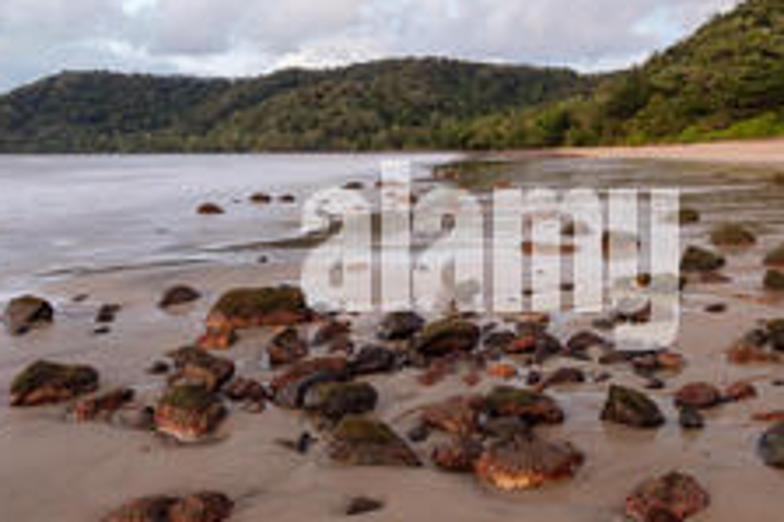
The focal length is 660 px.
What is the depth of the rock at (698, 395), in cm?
415.6
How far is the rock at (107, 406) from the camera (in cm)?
427.7
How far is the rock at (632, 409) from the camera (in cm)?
386.4
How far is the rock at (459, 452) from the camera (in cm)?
347.1
